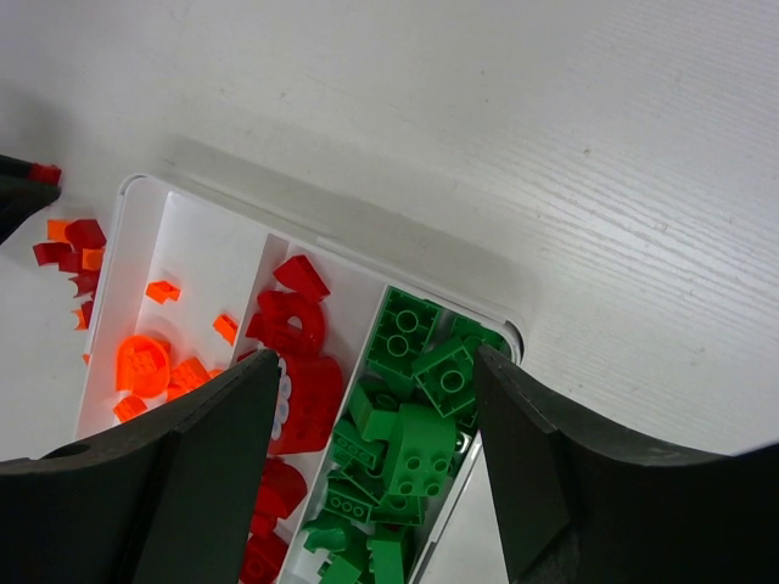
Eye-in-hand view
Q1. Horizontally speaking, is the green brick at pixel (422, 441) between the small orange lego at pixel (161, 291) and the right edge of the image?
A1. Yes

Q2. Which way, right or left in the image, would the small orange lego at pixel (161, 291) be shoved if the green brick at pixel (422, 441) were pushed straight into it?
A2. Left

